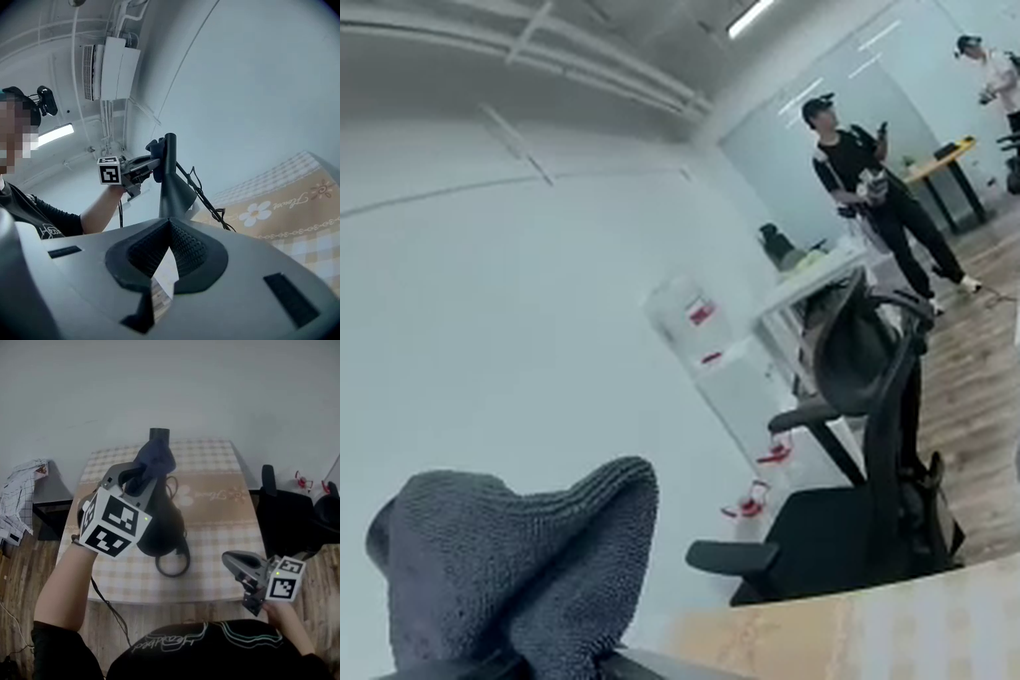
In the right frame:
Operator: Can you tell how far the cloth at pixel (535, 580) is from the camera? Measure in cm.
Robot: 8.0
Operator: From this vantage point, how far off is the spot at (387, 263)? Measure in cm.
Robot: 100.6
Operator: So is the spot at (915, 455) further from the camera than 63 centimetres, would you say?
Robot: yes
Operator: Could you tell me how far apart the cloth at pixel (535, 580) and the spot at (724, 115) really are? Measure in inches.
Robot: 225.3
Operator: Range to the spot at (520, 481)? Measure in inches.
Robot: 37.2
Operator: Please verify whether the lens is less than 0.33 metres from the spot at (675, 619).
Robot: no
